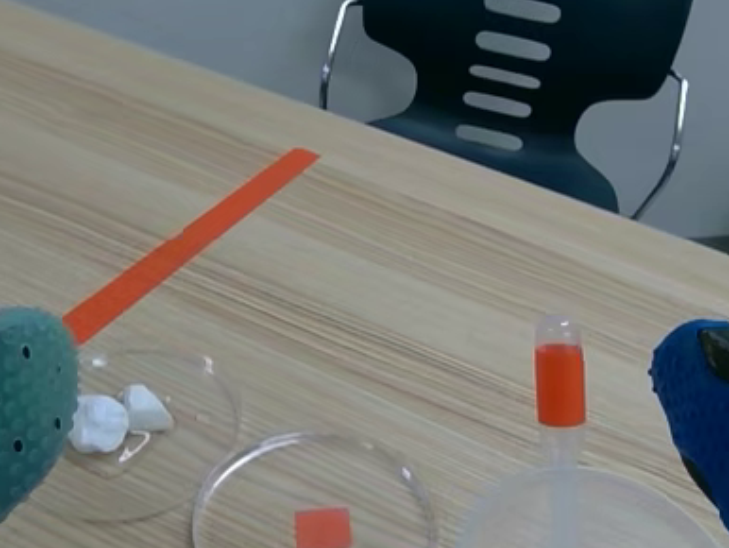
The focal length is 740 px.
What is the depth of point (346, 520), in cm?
29.3
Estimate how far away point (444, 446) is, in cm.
33.2
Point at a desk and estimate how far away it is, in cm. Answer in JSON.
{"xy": [389, 256], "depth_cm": 43.1}
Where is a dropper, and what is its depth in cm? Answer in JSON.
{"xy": [561, 511], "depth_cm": 20.7}
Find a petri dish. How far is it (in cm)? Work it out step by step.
Location: (316, 531)
Edge pixels: (193, 539), (435, 539)
Apparent size = 435 − 193 = 242 px
Real size ≈ 9.2 cm
Distance from the camera = focal length × real size / apparent size = 740 × 9.2 / 242 = 28.1 cm
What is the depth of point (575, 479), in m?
0.21
